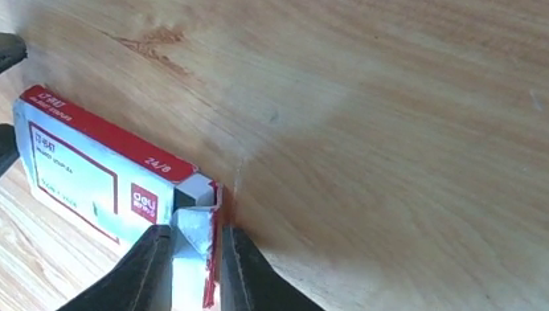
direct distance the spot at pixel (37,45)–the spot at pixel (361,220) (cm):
11
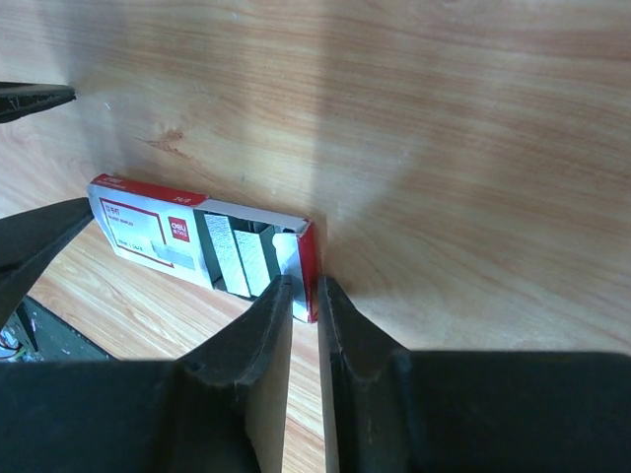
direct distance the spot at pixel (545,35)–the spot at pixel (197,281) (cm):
15
